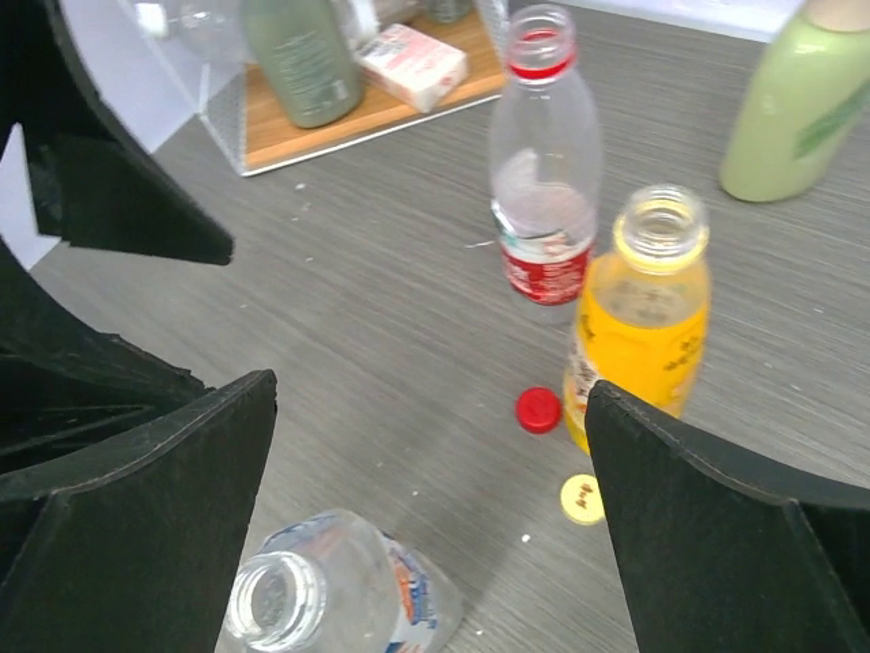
> Where's the bottle at x=545, y=132 relative to the claw, left or right?
right
> Where's the yellow cap at x=581, y=495 relative to the claw, left or right?
right
> Where's the red cap at x=538, y=407 relative to the claw, left or right?
right
> How far is the red cap at x=538, y=407 from me, looking through this camera?
36.8 centimeters
> If the gripper moves 4 centimeters in the direction it points, is it still short of the yellow cap at x=581, y=495, or not?
yes
